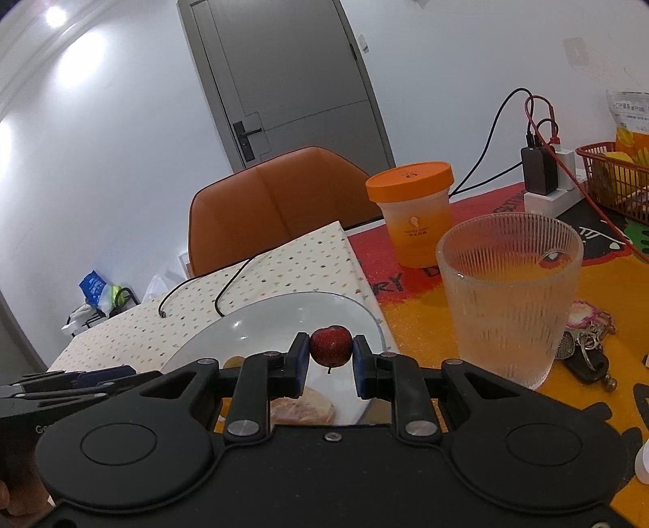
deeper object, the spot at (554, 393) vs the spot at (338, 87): The spot at (338, 87).
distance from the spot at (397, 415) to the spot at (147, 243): 1.98 metres.
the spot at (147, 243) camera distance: 1.64 metres.
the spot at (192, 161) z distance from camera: 1.52 metres.
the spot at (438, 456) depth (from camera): 0.05 metres.
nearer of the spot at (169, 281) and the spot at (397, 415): The spot at (397, 415).
